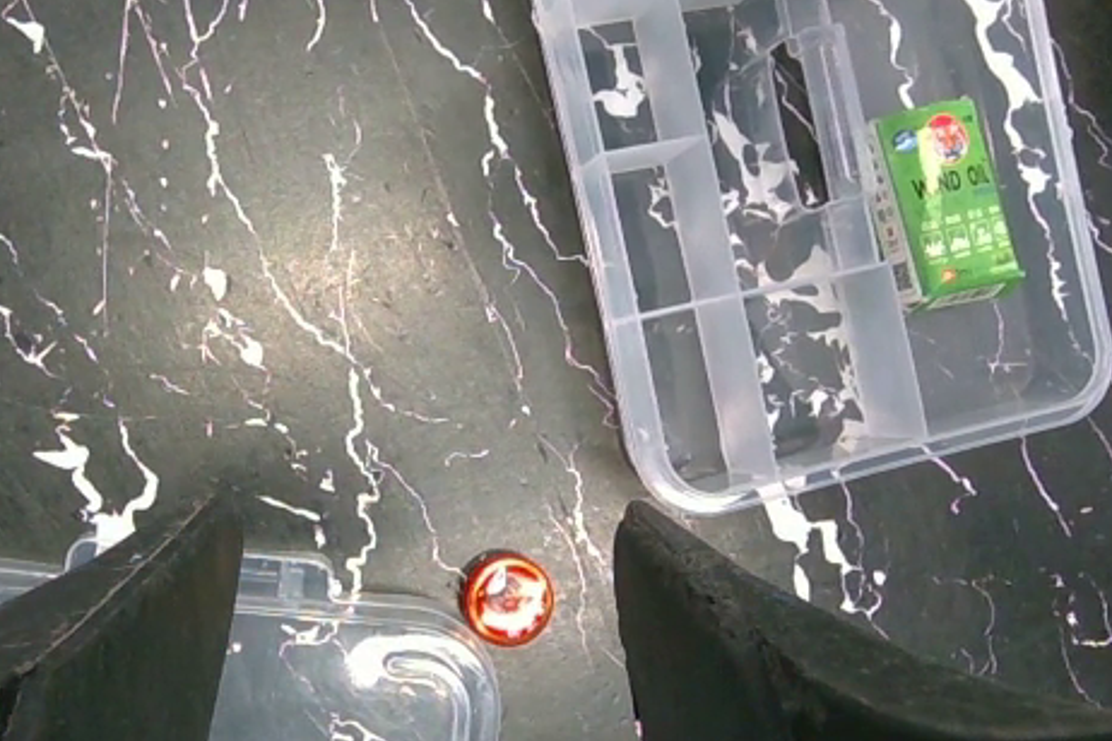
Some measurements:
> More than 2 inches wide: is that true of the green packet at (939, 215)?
No.
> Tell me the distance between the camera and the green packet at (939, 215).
10.8 inches.
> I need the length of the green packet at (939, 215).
2.3 inches.
